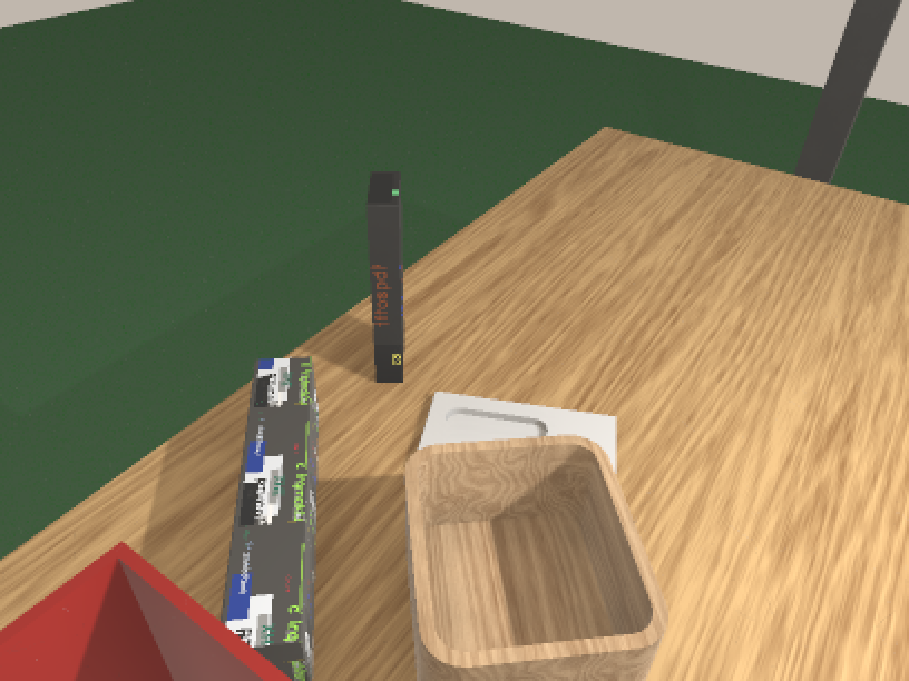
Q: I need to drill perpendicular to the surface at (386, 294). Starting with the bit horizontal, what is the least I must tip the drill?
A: 0 degrees
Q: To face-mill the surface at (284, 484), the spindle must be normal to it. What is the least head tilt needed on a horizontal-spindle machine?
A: 90 degrees
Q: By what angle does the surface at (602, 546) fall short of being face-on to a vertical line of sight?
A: 90 degrees
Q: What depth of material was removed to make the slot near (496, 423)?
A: 0.7 centimeters
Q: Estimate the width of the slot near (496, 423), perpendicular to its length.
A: 2.4 centimeters
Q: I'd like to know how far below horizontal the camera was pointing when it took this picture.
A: 38 degrees
